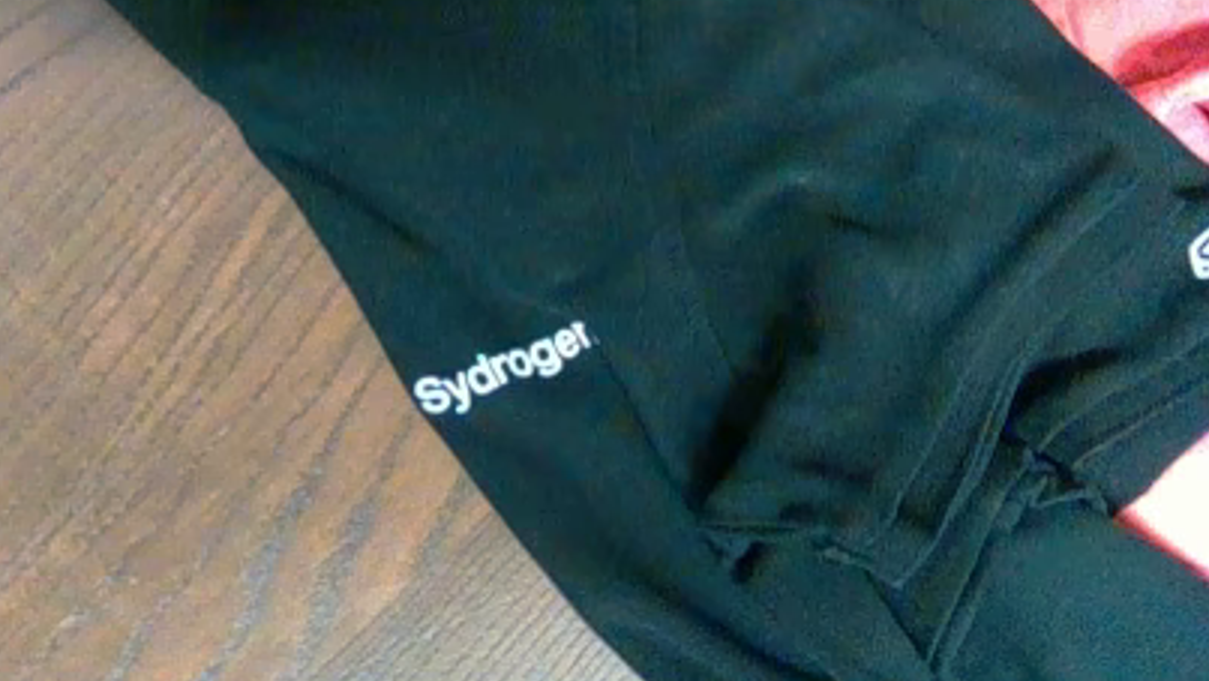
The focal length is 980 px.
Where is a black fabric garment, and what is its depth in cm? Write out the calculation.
Pixel: (772, 238)
Endpoints: (567, 593), (1087, 65)
Span in pixels = √((1087 − 567)² + (593 − 65)²) = 741 px
Real span ≈ 22.2 cm
Distance from the camera = focal length × real span / span in pixels = 980 × 22.2 / 741 = 29.4 cm
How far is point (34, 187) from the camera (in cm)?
30.8
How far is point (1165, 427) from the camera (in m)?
0.299
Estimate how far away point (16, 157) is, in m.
0.308
